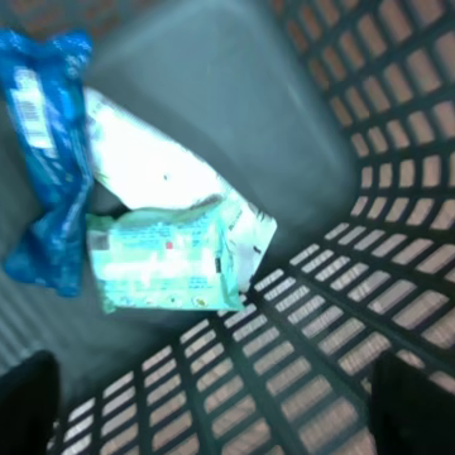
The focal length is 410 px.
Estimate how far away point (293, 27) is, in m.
0.32
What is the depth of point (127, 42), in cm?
32.7
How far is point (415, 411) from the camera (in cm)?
7.4
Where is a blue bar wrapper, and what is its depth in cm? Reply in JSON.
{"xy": [37, 67], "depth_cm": 24.8}
